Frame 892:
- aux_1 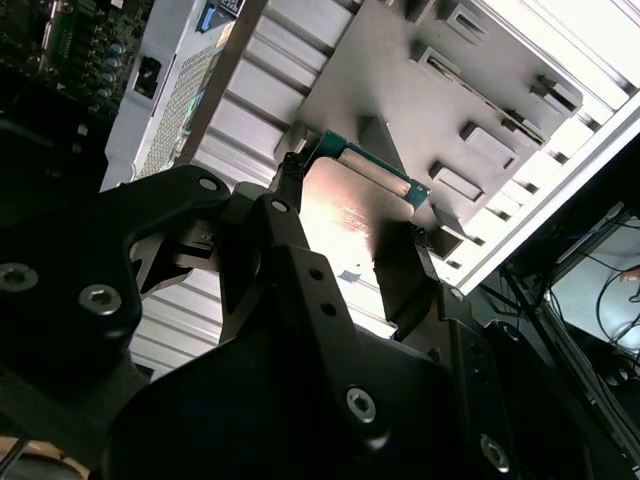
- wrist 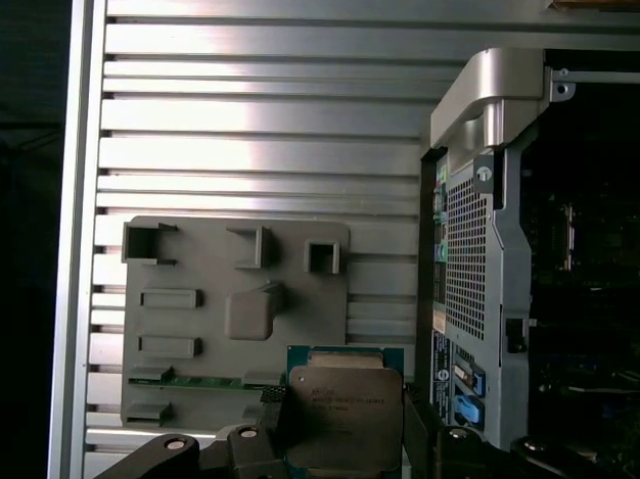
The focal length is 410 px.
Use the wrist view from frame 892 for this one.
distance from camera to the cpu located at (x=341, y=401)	15 cm
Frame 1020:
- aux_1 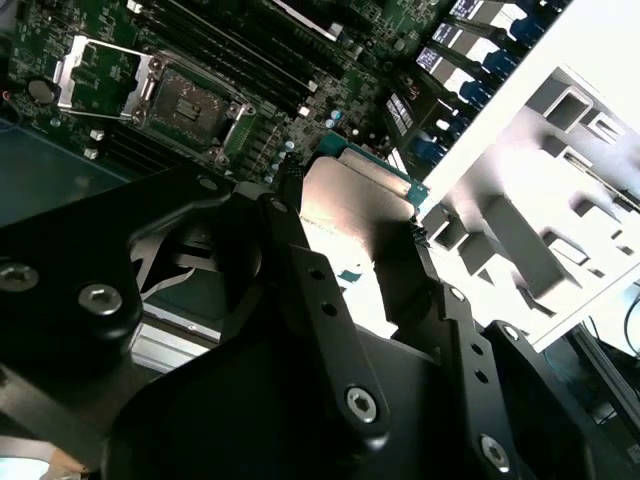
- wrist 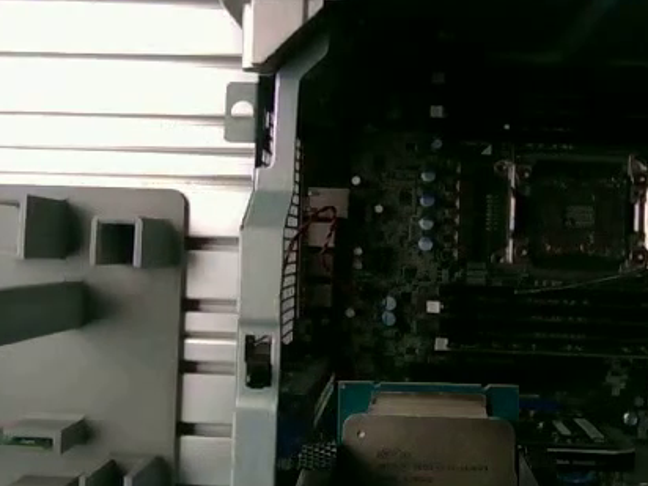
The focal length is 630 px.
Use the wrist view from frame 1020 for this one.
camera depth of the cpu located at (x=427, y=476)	15 cm
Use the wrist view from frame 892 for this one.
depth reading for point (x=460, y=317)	30 cm
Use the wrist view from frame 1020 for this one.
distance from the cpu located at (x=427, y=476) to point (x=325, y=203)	22 cm
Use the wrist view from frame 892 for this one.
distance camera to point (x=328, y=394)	15 cm
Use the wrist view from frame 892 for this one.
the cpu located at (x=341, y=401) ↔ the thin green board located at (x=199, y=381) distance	27 cm
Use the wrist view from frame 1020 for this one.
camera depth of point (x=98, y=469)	39 cm
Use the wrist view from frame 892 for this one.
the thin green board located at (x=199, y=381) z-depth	38 cm
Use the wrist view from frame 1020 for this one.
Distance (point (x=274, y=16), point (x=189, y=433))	28 cm
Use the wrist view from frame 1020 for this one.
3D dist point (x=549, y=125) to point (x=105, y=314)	30 cm
